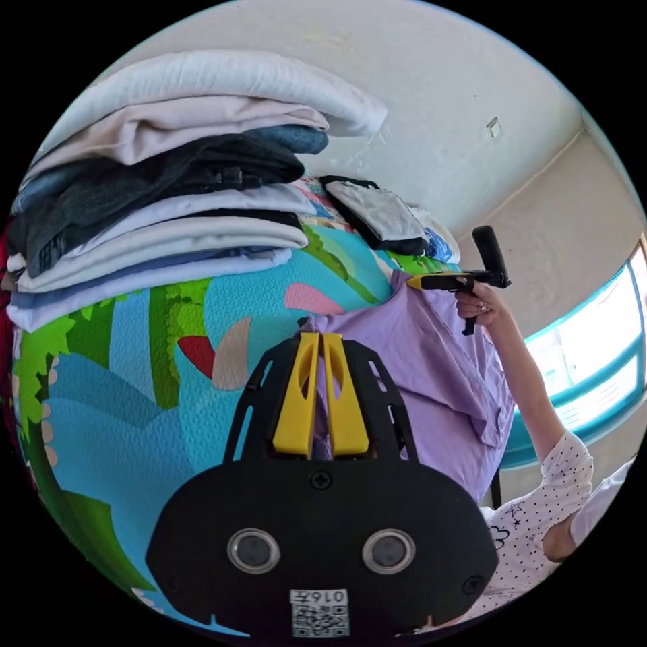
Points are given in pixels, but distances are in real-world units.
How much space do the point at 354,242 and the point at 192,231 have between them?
1.070ft

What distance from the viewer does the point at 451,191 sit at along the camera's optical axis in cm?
74.3

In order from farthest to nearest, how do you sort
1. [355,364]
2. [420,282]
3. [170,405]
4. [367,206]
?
[367,206] → [420,282] → [170,405] → [355,364]

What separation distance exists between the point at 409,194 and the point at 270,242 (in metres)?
0.896

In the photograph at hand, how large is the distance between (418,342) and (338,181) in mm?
486

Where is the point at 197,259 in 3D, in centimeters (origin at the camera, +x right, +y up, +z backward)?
(-13.5, 7.4, -16.6)

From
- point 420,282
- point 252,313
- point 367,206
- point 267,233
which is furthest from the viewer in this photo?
point 367,206

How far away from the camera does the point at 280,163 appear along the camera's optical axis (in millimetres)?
134

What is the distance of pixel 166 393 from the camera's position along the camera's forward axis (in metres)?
0.119

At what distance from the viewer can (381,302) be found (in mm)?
322

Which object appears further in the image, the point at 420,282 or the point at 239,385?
the point at 420,282

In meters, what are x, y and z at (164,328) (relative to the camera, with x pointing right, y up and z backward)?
(-0.150, 0.001, -0.140)

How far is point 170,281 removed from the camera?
153 mm

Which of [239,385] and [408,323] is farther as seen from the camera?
[408,323]

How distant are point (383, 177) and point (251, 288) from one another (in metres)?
0.734

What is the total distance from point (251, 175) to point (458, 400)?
0.442 metres

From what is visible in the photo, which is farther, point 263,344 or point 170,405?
point 263,344

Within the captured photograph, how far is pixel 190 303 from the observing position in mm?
163

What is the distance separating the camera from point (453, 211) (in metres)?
0.951

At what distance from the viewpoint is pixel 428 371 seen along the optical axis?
0.969ft

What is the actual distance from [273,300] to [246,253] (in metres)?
0.065

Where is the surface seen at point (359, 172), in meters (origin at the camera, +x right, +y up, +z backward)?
(0.122, 0.557, -0.536)

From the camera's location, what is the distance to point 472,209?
98.4 centimetres
